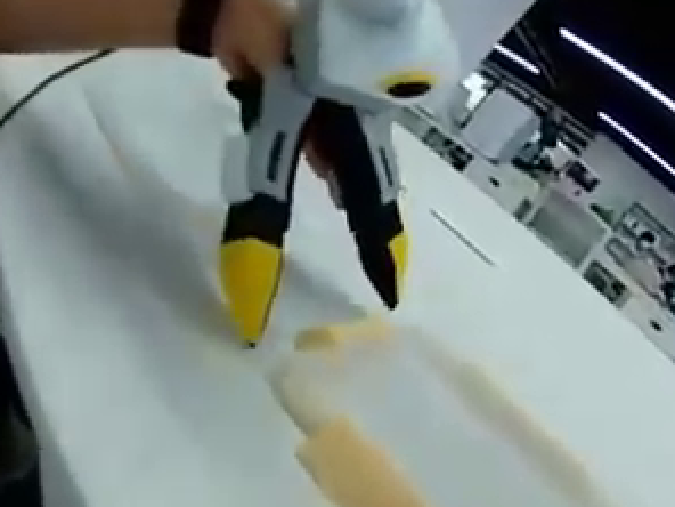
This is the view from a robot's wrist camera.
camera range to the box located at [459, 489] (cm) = 21
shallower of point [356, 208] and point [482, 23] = point [356, 208]
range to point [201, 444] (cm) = 17
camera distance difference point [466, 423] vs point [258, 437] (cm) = 8
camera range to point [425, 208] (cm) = 68
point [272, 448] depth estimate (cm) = 18
